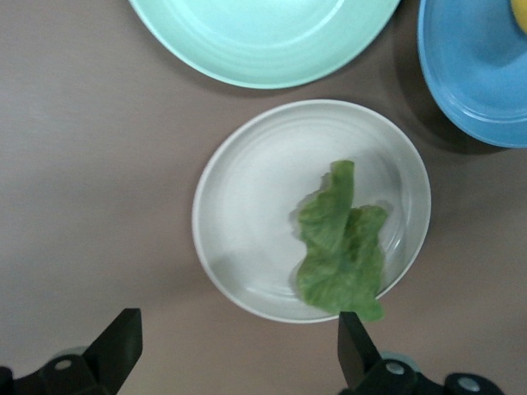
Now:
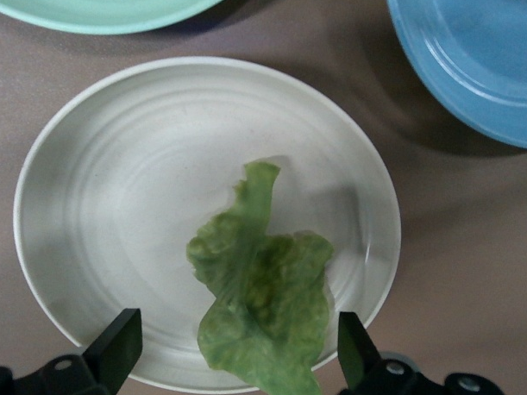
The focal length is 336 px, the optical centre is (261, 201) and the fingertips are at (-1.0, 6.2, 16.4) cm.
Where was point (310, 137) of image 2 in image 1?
[373, 144]
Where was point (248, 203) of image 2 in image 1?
[339, 185]
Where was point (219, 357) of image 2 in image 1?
[312, 295]
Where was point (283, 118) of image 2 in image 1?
[357, 133]
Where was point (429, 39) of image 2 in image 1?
[442, 86]
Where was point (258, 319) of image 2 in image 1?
[347, 259]
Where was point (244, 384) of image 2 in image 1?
[327, 314]
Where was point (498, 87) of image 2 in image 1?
[482, 111]
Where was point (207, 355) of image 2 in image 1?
[303, 294]
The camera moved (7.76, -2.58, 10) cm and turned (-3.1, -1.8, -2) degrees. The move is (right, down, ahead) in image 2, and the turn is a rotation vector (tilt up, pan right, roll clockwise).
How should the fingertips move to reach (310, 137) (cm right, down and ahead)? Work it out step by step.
Match in image 1: (373, 144)
Lens distortion: small
With the camera's turn undone = (373, 144) rotated by (3.1, 1.8, 2) degrees = (388, 129)
Disparity in x = 388 - 310 = 78 px
Pixels from centre = 388 - 261 = 127 px
Depth = (focal length * move right - pixels from centre * move ahead) / disparity = (336 * 7.76 - 127 * 10) / 78 = (2607.36 - 1270) / 78 = 1337.36 / 78 = 17.1 cm
Right of the camera = (x - centre x) * depth / focal length = (310 - 261) * 17.1 / 336 = 2.5 cm
Down from the camera = (y - centre y) * depth / focal length = (137 - 201) * 17.1 / 336 = -3.3 cm
From the fingertips = (right, down, depth) - fingertips = (2.5, -3.3, 17.1) - (-1.0, 6.2, 16.4) = (3.5, -9.5, 0.7) cm
Between the fingers? no
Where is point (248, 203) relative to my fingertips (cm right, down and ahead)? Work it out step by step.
Match in image 1: (339, 185)
Lens distortion: small
With the camera's turn undone = (339, 185) rotated by (3.1, 1.8, 2) degrees = (351, 169)
Disparity in x = 351 - 248 = 103 px
Pixels from centre = 351 - 261 = 90 px
Depth = (focal length * move right - pixels from centre * move ahead) / disparity = (336 * 7.76 - 90 * 10) / 103 = (2607.36 - 900) / 103 = 1707.36 / 103 = 16.6 cm
Right of the camera = (x - centre x) * depth / focal length = (248 - 261) * 16.6 / 336 = -0.6 cm
Down from the camera = (y - centre y) * depth / focal length = (203 - 201) * 16.6 / 336 = 0.1 cm
From the fingertips = (right, down, depth) - fingertips = (-0.6, 0.1, 16.6) - (-1.0, 6.2, 16.4) = (0.4, -6.1, 0.2) cm
Between the fingers? no
